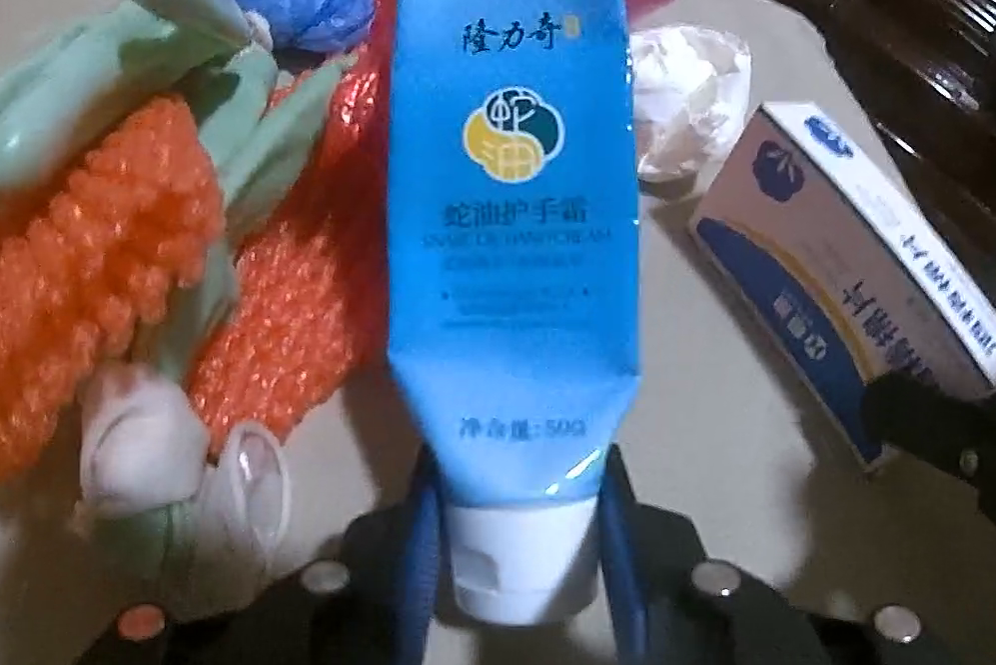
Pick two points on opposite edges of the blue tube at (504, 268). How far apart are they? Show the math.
True span ≈ 4.5 cm
Endpoints: (389, 270), (636, 266)
Span in the image = √((636 − 389)² + (270 − 266)²) = 247 px
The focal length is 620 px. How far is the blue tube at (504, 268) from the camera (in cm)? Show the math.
Depth = focal length × true span ÷ span in the image = 620 × 4.5 ÷ 247 = 11.3 cm
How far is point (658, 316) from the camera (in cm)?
17.8
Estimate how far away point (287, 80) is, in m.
0.20
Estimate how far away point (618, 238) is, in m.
0.10
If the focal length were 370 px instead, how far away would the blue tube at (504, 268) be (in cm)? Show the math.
Depth = focal length × true span ÷ span in the image = 370 × 4.5 ÷ 247 = 6.7 cm
